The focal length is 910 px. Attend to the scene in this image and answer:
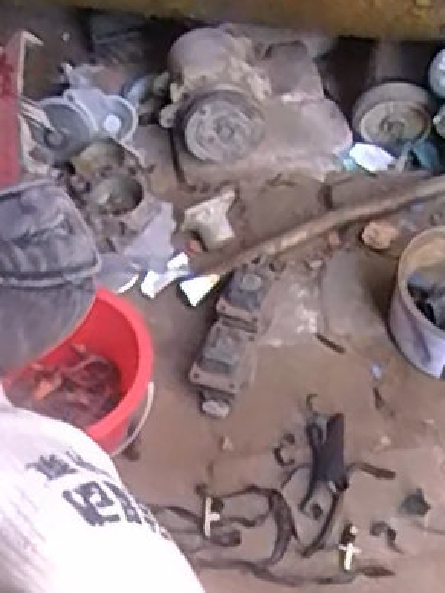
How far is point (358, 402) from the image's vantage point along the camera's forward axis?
3.244 feet

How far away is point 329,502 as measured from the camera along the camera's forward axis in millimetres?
907

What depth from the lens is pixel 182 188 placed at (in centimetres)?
115.0

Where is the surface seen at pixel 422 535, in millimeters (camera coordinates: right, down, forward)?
(197, 232, 898)

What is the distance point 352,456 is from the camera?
0.955m

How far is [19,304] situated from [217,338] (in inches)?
25.88

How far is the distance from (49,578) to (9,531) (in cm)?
1.5

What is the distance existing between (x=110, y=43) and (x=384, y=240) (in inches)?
19.08

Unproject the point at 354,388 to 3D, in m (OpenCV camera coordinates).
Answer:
(0.144, 0.100, 0.995)

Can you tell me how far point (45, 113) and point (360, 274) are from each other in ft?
1.348

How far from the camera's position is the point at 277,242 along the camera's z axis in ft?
3.449

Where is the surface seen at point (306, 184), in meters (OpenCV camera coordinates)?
(0.107, -0.142, 1.131)

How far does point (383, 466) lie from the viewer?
37.05 inches

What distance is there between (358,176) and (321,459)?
38.0 centimetres

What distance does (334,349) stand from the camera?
3.341 feet

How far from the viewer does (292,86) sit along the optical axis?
1.229 m

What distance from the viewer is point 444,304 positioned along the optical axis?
3.188ft
